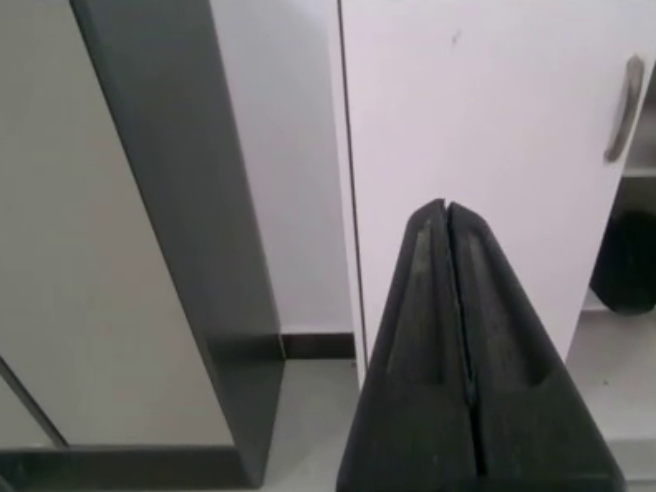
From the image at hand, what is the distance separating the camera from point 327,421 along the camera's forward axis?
95.1 cm

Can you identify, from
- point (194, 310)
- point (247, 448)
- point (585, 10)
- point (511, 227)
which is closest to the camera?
point (585, 10)

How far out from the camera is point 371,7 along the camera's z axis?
1.240ft

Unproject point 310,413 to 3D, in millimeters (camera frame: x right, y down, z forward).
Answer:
(-29, 287, 966)

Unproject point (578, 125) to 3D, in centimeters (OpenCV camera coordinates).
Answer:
(19.8, -9.6, 41.9)

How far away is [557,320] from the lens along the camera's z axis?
1.861ft

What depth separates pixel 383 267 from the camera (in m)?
0.53

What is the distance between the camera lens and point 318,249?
883 mm

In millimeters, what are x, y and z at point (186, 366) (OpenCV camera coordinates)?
(-161, 139, 664)

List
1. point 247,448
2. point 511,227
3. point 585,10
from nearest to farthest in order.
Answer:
point 585,10 → point 511,227 → point 247,448

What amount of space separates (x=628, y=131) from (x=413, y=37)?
0.19 meters

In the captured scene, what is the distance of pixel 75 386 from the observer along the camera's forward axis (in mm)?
708

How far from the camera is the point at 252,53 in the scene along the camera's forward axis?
0.69 m

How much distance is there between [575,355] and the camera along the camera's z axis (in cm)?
80.9

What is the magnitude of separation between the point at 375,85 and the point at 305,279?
21.49 inches

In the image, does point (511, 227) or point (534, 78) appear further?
point (511, 227)

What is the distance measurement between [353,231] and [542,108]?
0.19 metres

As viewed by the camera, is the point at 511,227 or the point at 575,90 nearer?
the point at 575,90

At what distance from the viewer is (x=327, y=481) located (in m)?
0.87

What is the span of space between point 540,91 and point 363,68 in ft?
0.44

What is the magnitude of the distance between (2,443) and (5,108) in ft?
1.76

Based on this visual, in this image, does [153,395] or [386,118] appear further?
[153,395]

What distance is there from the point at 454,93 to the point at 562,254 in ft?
0.66
